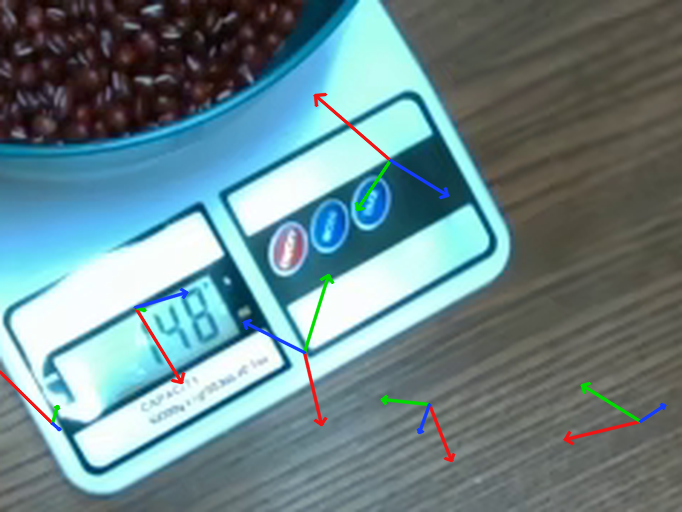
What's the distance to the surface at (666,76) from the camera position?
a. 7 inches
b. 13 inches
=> b
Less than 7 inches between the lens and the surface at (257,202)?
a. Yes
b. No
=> b
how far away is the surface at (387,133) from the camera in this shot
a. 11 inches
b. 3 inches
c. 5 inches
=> a
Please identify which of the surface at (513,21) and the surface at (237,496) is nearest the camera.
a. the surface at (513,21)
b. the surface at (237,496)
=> b
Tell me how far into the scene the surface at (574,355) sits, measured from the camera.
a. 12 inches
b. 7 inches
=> a
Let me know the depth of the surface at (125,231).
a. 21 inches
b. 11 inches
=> b
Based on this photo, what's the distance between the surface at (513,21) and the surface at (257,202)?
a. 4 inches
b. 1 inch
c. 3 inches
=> a
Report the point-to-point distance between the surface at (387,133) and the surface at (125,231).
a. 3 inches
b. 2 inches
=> a
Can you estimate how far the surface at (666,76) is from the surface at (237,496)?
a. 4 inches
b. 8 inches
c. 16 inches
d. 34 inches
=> b
